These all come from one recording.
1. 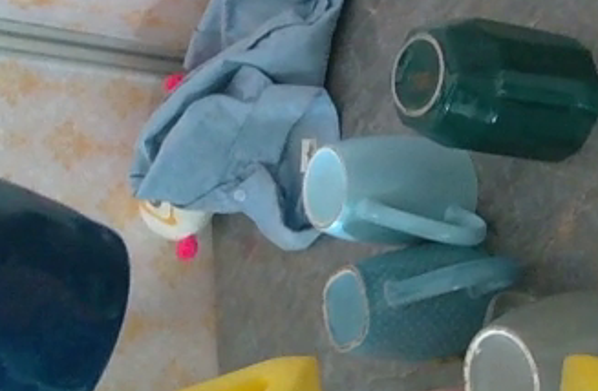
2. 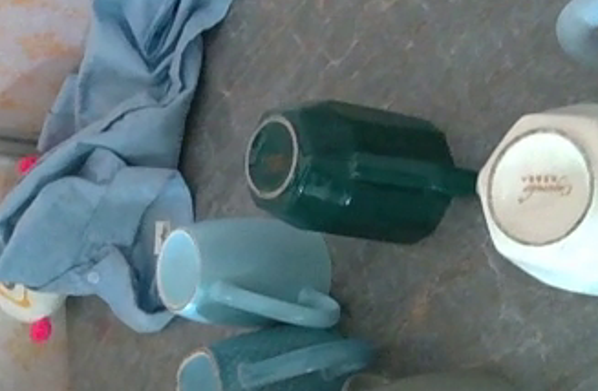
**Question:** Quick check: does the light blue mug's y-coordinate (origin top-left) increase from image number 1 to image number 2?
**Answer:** yes

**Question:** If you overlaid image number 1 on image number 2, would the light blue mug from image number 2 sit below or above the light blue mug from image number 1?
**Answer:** below

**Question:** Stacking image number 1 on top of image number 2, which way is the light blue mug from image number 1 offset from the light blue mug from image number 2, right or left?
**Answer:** right

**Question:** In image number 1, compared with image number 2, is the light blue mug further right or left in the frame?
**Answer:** right

